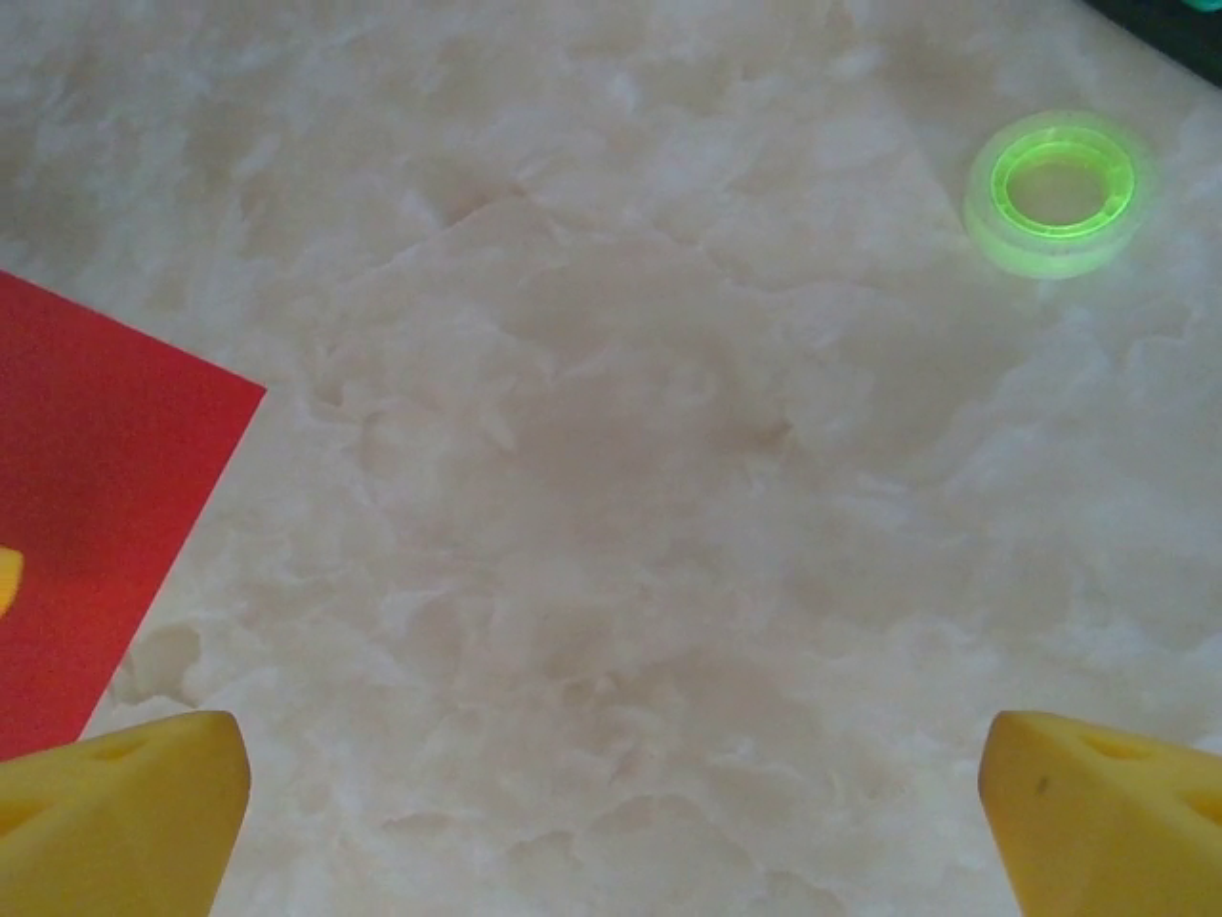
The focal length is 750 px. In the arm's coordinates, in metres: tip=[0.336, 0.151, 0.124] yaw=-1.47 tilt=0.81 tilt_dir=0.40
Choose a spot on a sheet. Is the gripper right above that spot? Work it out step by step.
Sheet: at (77, 499)
Spot straight below the gripper: (743, 729)
Gap right in the picture: about -0.250 m
Gap up in the picture: about 0.083 m
Picture right, in the arm's axes = (cos(yaw), sin(yaw)) = (cos(-1.47), sin(-1.47)) = (0.101, -0.995)
Picture up, in the arm's axes = (-sin(yaw), cos(yaw)) = (0.995, 0.101)
Move = gap right * picture right + gap up * picture up = -0.250 * (0.101, -0.995) + 0.083 * (0.995, 0.101) = (0.057, 0.257) m
Goal = tip + move = (0.336, 0.151) + (0.057, 0.257) = (0.393, 0.408) m
Length of the move = sqrt(0.057^2 + 0.257^2) = 0.263 m
Lined up (within 0.02 m)? 0.263 >= 0.02, so no
